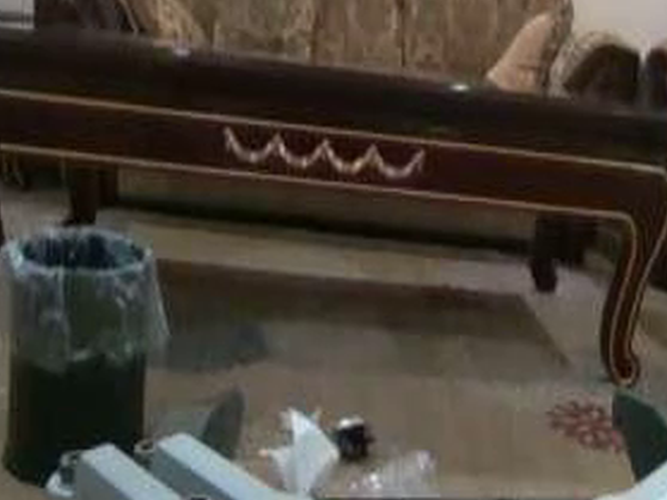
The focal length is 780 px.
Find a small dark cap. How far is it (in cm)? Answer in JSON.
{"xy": [352, 438], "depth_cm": 135.0}
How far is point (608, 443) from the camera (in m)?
1.54
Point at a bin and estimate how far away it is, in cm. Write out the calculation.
Pixel: (77, 350)
Endpoints: (9, 355), (160, 354)
Span in pixels = √((160 − 9)² + (355 − 354)²) = 151 px
Actual span ≈ 22.3 cm
Depth = focal length × actual span / span in pixels = 780 × 22.3 / 151 = 115.2 cm
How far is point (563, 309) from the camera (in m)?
2.32
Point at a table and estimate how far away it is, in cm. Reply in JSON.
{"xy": [311, 130], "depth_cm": 172.8}
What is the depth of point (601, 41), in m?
2.83
